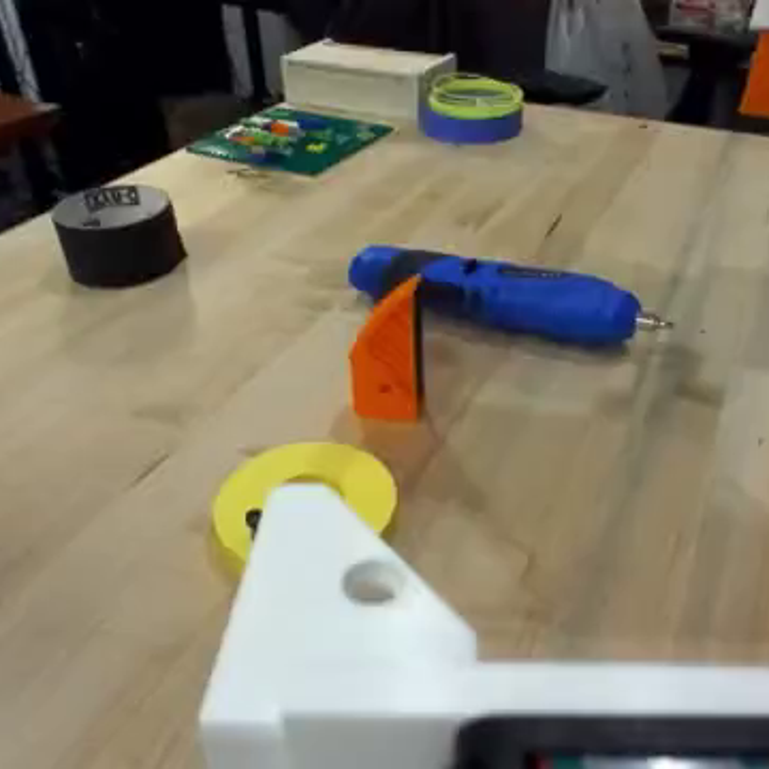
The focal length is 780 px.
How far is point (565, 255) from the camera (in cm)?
64.5
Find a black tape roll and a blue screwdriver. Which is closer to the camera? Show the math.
Black tape roll: pixel (114, 221), depth ≈ 59.0 cm
Blue screwdriver: pixel (554, 306), depth ≈ 51.1 cm
Compare the depths: 51.1 < 59.0
Closer to the camera: blue screwdriver
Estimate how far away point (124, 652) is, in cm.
33.3
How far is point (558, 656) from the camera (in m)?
0.333
